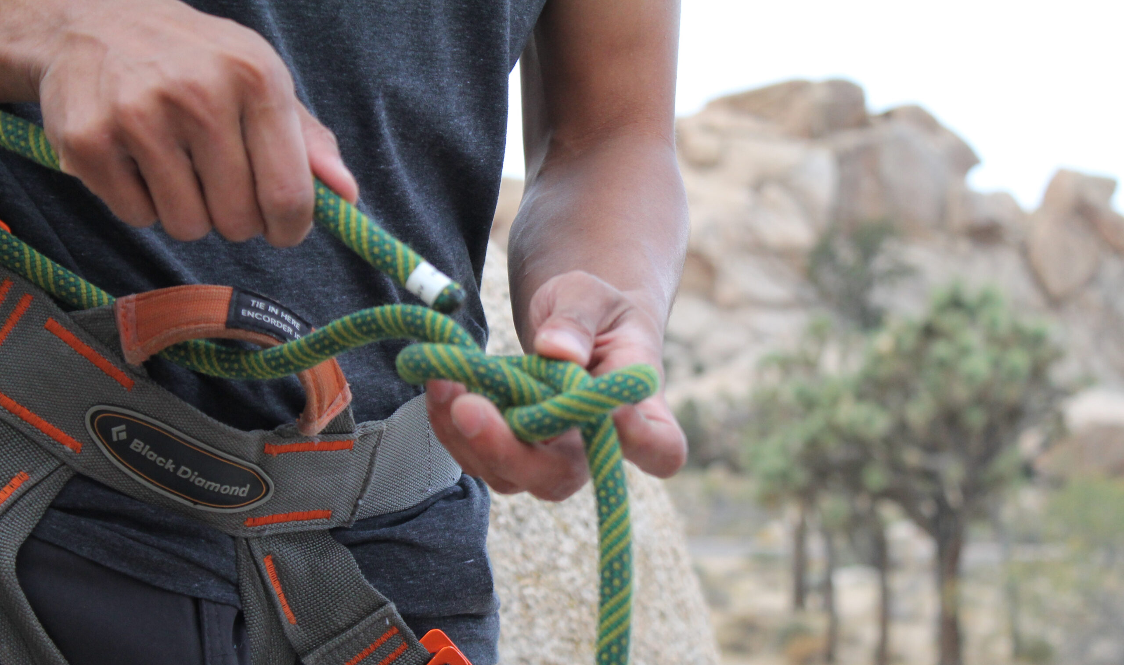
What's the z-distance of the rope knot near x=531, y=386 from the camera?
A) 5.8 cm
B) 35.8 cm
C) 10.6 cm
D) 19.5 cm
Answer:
B) 35.8 cm
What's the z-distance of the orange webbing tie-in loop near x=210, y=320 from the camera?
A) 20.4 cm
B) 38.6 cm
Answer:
B) 38.6 cm
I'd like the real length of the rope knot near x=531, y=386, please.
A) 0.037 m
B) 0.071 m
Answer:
B) 0.071 m
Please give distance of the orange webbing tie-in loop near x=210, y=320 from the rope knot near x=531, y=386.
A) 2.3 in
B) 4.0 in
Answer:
B) 4.0 in
